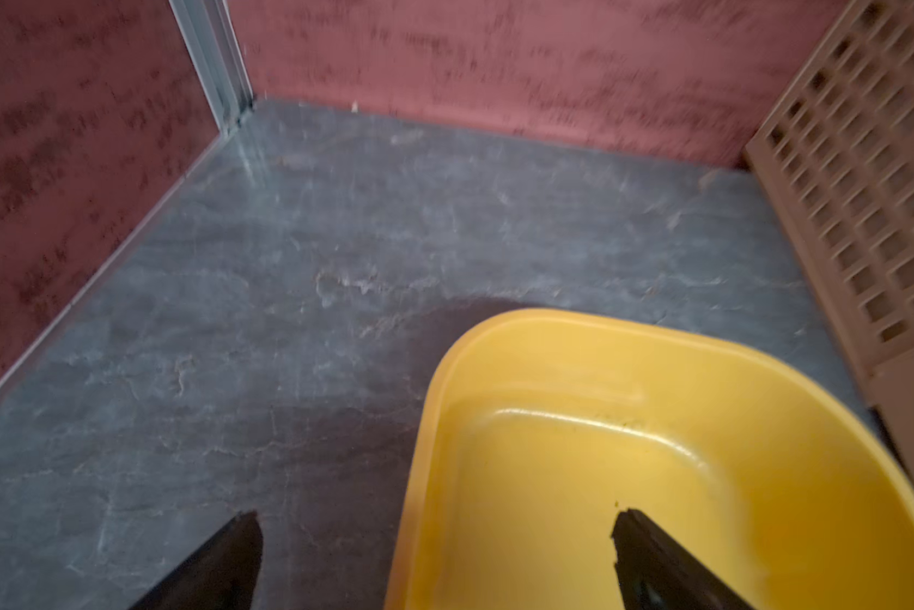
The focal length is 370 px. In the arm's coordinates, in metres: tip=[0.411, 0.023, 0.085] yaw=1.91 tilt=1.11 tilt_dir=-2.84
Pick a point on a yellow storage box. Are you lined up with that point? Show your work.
Yellow storage box: pixel (654, 478)
Spot straight below the gripper: (425, 559)
Gap right in the image ≈ 0.114 m
Gap up in the image ≈ 0.034 m
Image right, in the arm's axes = (cos(yaw), sin(yaw)) = (cos(1.91), sin(1.91)) = (-0.333, 0.943)
Image up, in the arm's axes = (-sin(yaw), cos(yaw)) = (-0.943, -0.333)
Move = gap right × image right + gap up × image up = 0.114 × (-0.333, 0.943) + 0.034 × (-0.943, -0.333) = (-0.070, 0.096) m
New position = tip + move = (0.411, 0.023) + (-0.070, 0.096) = (0.341, 0.119) m
Distance to move = √((-0.070)² + 0.096²) = 0.119 m
Lined up (within 0.02 m)? 0.119 ≥ 0.02, so no
